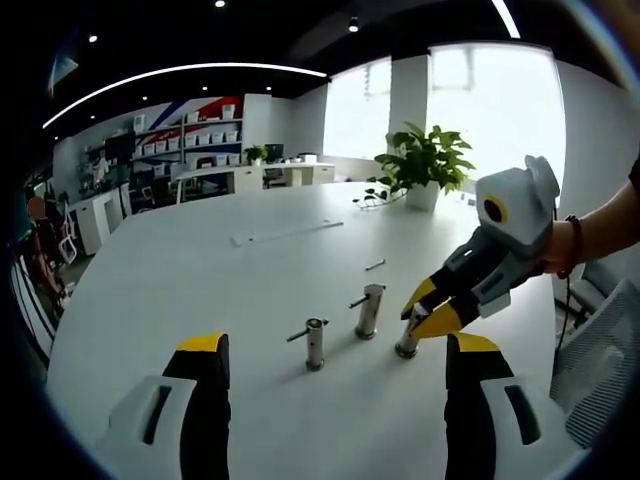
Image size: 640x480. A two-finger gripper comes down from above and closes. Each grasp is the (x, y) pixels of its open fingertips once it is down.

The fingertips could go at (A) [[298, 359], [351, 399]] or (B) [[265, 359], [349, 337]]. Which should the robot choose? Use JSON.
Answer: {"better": "B", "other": "finger_hits_object"}

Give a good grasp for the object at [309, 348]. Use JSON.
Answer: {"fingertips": [[295, 328], [336, 365]]}

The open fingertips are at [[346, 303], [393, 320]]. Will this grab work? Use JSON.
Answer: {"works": true}

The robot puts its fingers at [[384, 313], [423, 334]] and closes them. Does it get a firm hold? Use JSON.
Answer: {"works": false, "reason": "finger_hits_object"}

